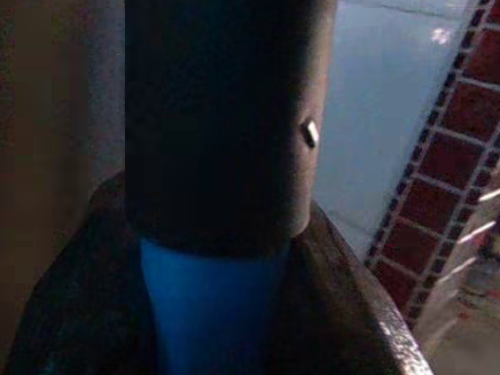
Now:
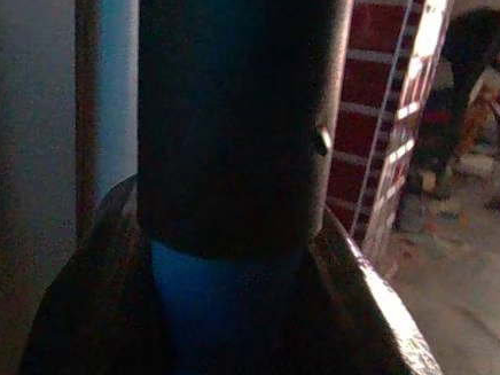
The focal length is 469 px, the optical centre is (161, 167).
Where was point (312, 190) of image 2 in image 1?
on the gripper
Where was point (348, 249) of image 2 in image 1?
on the gripper
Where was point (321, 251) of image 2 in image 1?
on the gripper
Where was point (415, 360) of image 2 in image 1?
on the gripper
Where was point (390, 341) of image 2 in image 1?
on the gripper
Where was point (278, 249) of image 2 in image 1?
on the gripper
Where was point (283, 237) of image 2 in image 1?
on the gripper
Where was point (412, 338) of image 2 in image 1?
on the gripper
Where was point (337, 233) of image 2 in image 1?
on the gripper
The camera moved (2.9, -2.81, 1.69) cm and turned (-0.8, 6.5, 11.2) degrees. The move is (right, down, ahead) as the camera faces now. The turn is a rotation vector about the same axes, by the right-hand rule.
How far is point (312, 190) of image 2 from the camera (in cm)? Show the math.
In image 1: it moves with the camera, so can't triangulate
Depth: about 6.1 cm
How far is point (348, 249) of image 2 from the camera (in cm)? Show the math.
In image 1: it moves with the camera, so can't triangulate
Depth: about 6.6 cm
